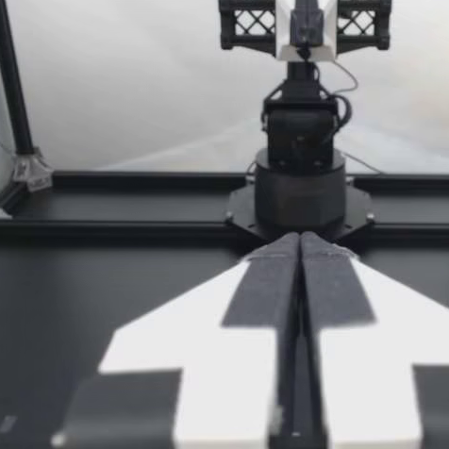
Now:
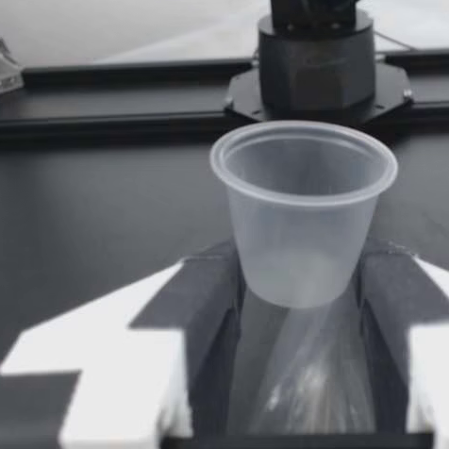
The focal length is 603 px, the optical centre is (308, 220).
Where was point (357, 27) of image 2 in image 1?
[334, 166]
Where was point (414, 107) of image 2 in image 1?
[375, 227]
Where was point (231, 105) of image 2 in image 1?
[231, 218]
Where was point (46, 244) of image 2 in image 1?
[88, 330]
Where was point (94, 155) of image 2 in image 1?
[119, 254]
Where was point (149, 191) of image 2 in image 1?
[166, 289]
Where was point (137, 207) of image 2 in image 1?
[158, 301]
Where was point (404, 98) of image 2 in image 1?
[367, 220]
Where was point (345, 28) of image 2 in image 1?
[324, 166]
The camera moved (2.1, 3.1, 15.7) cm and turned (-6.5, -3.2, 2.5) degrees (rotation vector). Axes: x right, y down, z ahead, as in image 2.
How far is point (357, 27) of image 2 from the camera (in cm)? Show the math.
Match in image 1: (334, 166)
Lens distortion: small
Without the rotation = (334, 166) rotated by (6.5, 3.2, -2.5) degrees = (365, 94)
Disparity in y = 94 - 27 = 67 px
Pixels from centre = 94 - 220 = -126 px
Depth = (focal length × move down - pixels from centre × move ahead) / disparity = (603 × 3.1 - (-126) × 15.7) / 67 = (1869.3 - (-1978.2)) / 67 = 3847.5 / 67 = 57.4 cm
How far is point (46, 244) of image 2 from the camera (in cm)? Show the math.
Match in image 1: (88, 330)
Lens distortion: small
Without the rotation = (88, 330) rotated by (6.5, 3.2, -2.5) degrees = (132, 268)
Disparity in x = 132 - 46 = 86 px
Pixels from centre = 132 - 308 = -176 px
Depth = (focal length × move right - pixels from centre × move ahead) / disparity = (603 × 2.1 - (-176) × 15.7) / 86 = (1266.3 - (-2763.2)) / 86 = 4029.5 / 86 = 46.9 cm
